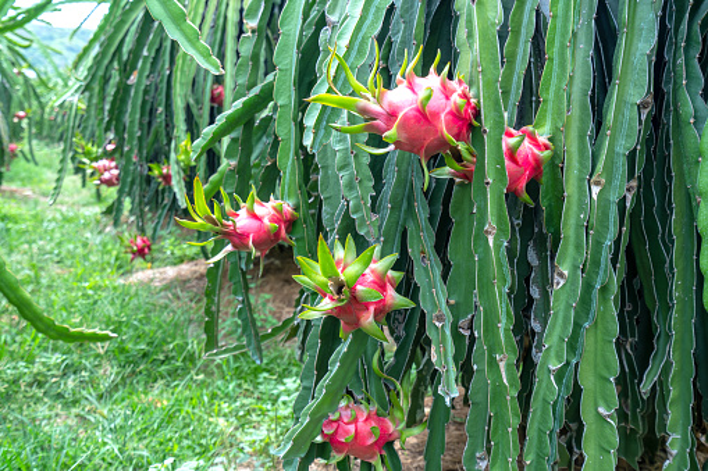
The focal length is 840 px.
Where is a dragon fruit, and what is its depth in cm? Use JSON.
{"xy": [409, 110], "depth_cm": 89.6}
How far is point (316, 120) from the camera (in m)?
1.066
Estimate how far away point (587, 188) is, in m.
0.957
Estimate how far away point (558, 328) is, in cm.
94.4
